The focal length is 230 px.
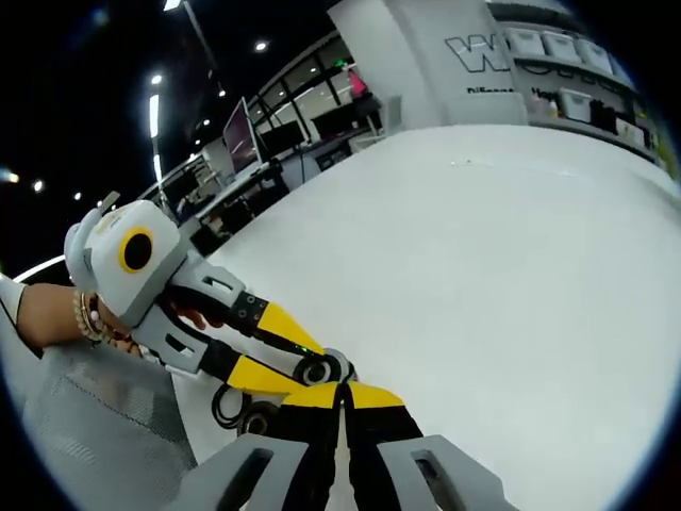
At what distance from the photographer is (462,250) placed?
190 millimetres

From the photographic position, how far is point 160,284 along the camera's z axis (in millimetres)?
119

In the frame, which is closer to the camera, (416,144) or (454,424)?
(454,424)

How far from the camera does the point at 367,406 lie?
0.077m

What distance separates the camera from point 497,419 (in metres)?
0.081

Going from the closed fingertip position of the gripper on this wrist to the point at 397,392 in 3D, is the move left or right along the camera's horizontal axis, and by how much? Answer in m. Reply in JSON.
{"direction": "right", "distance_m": 0.029}

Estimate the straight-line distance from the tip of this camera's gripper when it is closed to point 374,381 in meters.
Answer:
0.021

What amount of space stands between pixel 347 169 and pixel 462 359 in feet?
1.974

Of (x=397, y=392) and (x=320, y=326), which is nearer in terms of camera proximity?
(x=397, y=392)

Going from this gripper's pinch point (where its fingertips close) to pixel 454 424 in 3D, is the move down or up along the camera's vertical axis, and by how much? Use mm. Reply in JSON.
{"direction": "down", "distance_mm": 22}

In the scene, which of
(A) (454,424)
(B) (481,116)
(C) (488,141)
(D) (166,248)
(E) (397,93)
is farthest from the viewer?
(E) (397,93)

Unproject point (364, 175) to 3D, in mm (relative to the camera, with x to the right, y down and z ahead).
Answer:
(50, -226, 493)

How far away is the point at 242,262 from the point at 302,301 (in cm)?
20.7

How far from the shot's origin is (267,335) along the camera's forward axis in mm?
139

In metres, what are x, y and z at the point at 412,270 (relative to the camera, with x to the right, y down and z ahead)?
(0.063, 0.000, 0.198)

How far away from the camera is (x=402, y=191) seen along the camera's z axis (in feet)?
1.120

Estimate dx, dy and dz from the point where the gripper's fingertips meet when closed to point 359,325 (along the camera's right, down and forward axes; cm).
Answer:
(0.9, -1.9, 5.0)

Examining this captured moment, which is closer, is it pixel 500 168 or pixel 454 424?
pixel 454 424

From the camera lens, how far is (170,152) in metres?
3.291

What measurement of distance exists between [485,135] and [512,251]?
57.9cm

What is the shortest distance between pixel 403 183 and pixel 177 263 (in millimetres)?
360

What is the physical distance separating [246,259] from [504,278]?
381 millimetres

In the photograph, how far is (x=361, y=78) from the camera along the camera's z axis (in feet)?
5.675

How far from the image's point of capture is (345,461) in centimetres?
9.6

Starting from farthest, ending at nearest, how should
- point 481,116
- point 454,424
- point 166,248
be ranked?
point 481,116 → point 166,248 → point 454,424

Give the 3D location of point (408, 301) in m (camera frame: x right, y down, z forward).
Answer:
(0.052, 0.024, 0.173)

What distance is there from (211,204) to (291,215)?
0.291 metres
